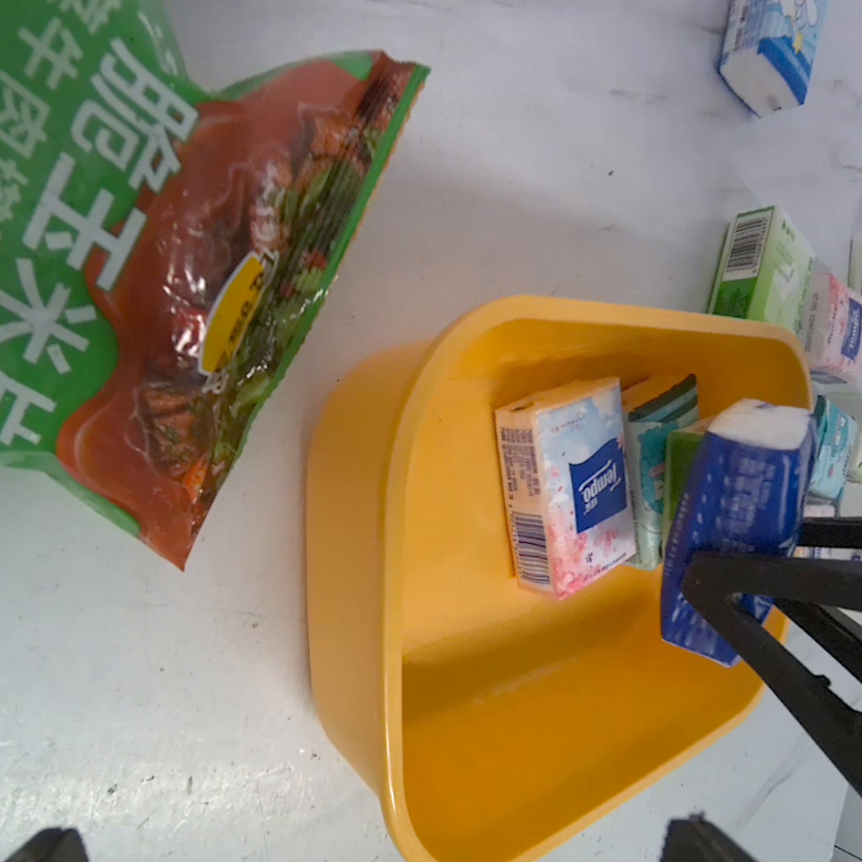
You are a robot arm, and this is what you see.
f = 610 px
<question>How wide should I open the fingers to get around the pink-and-white packet seen at column 569, row 485? Give it in metres. Roughly is fine. Just the number.</question>
<answer>0.05</answer>
<question>Find the yellow storage box. Give the pixel, then the depth in metres.</question>
<answer>column 492, row 719, 0.26 m</answer>
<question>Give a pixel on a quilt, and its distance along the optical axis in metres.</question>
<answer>No quilt in view</answer>
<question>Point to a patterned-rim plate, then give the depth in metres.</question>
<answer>Not in the image</answer>
<question>Is there a dark blue pocket tissue packet in this image?</question>
<answer>Yes</answer>
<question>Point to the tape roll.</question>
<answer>Not in view</answer>
